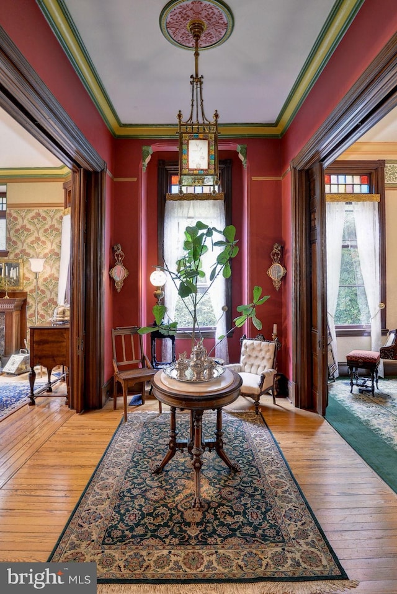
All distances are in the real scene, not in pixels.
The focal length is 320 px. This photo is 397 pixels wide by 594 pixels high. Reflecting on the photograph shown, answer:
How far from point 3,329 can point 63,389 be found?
237cm

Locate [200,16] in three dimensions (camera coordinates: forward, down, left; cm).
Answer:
(301, -264, -1)

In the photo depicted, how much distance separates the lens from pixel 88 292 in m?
4.49

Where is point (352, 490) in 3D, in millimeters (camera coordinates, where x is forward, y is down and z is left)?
(2648, 1603, -1267)

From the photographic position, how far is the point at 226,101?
14.7ft

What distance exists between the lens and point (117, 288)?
505 centimetres

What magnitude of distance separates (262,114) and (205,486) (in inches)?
194

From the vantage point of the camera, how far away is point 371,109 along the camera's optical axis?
284 centimetres

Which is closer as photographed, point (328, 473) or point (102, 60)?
point (328, 473)

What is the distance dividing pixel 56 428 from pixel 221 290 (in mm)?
3380

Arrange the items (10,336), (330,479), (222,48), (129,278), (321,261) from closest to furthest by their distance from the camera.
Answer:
(330,479), (222,48), (321,261), (129,278), (10,336)

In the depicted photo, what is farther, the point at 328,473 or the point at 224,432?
the point at 224,432

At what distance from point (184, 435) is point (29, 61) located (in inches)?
152

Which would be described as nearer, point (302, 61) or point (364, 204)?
point (302, 61)

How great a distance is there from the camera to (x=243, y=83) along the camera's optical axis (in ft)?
13.3

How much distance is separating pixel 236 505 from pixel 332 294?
172 inches

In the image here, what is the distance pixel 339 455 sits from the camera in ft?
10.5

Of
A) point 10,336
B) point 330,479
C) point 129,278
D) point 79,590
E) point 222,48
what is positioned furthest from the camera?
point 10,336

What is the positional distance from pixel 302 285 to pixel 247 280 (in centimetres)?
94

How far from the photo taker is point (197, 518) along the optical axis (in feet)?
7.66

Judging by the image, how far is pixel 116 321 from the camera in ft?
17.0

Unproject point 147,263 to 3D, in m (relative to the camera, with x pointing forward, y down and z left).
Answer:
(5.85, -0.61, 0.93)

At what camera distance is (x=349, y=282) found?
6043 millimetres
